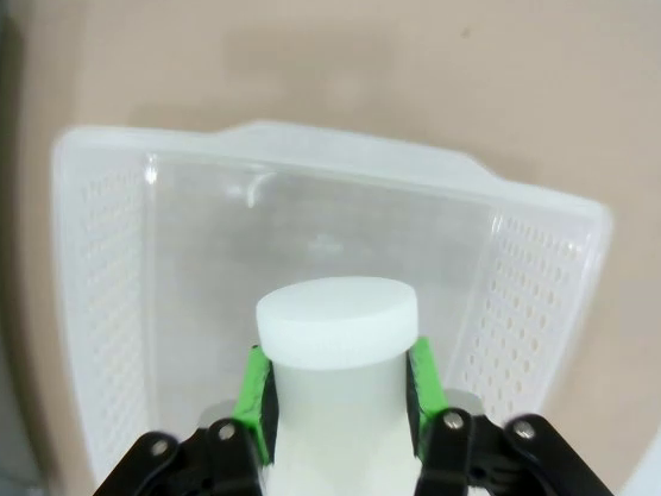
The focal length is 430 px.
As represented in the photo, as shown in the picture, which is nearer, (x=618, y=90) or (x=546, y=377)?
(x=546, y=377)

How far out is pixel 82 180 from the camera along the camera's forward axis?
139 millimetres

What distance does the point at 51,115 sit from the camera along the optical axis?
187 millimetres

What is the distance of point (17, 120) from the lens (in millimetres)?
184

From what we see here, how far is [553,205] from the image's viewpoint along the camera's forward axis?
0.151 meters

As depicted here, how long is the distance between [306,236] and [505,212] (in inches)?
4.32

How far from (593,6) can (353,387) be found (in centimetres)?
25.1

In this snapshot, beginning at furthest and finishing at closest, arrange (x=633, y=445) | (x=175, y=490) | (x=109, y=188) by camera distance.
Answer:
(x=633, y=445)
(x=109, y=188)
(x=175, y=490)

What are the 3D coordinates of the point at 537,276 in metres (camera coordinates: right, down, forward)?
(0.101, 0.013, 0.192)

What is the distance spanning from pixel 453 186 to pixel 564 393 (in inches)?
8.74

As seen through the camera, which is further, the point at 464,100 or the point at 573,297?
the point at 464,100

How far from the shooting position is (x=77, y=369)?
0.154 m

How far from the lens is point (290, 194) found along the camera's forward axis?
21.2 cm

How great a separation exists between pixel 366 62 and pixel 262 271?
119mm

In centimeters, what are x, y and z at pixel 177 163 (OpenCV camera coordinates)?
(-7.5, -4.2, 19.9)

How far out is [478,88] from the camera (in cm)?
20.6

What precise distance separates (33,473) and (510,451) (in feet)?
1.139

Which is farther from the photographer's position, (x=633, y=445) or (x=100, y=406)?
(x=633, y=445)

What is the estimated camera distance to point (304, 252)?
0.222 meters

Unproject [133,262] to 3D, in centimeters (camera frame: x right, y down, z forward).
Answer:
(-9.8, 0.6, 19.9)

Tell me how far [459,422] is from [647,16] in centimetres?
28.3

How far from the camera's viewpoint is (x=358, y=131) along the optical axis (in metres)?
0.207

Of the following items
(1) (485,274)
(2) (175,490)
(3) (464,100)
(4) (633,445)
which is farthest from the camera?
(4) (633,445)
